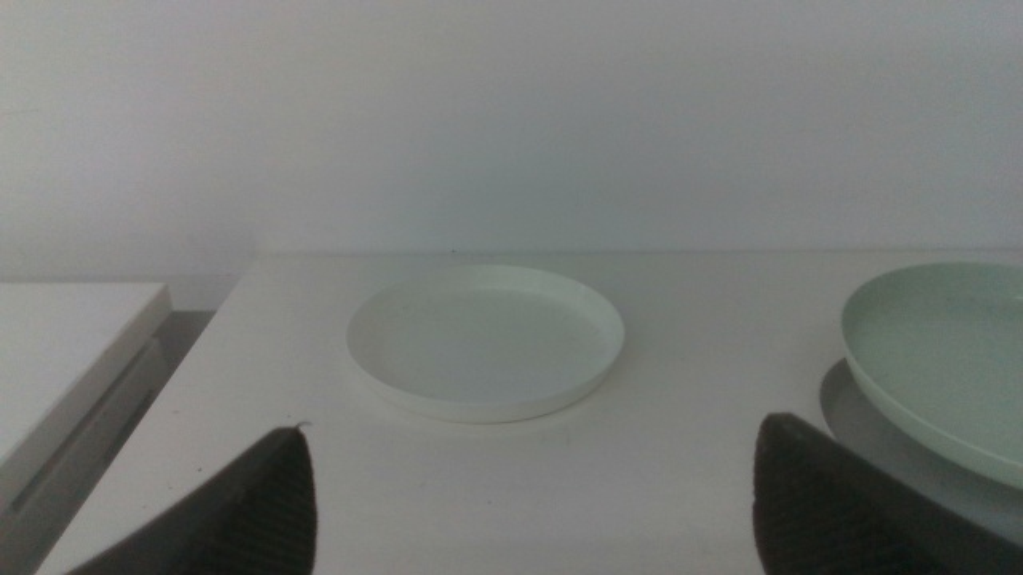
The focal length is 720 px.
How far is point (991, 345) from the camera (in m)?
0.492
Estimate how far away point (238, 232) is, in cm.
62.3
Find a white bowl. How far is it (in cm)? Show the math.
Location: (486, 339)
Edge pixels: (347, 345), (622, 345)
Size in pixels = 622 - 347 = 275 px
True size ≈ 17.8 cm
Distance = focal length * true size / size in pixels = 720 * 17.8 / 275 = 46.6 cm
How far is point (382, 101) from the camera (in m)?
0.572
